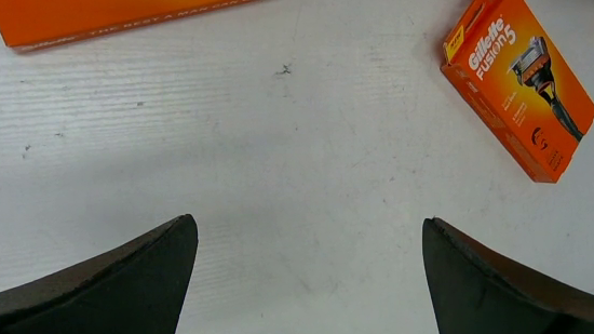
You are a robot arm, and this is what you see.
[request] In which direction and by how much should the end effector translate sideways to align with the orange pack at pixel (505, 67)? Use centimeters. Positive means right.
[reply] +16.8
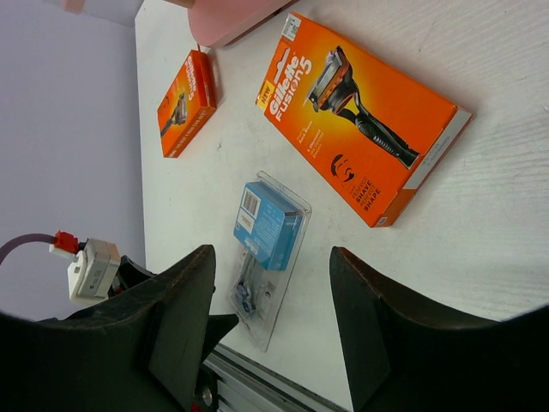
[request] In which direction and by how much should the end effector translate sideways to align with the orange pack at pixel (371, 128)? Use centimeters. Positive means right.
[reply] +7.4
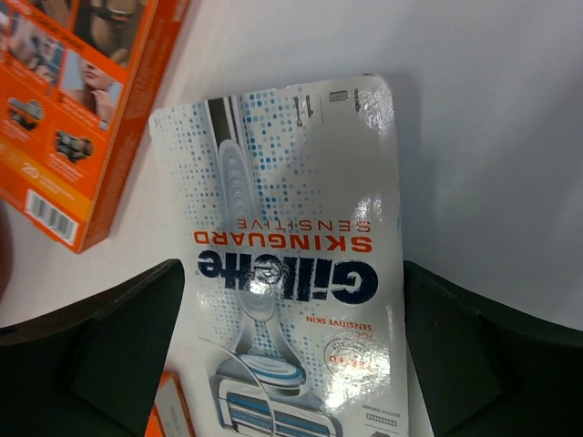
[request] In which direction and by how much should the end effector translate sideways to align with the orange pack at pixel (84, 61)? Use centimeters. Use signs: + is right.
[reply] -8.8
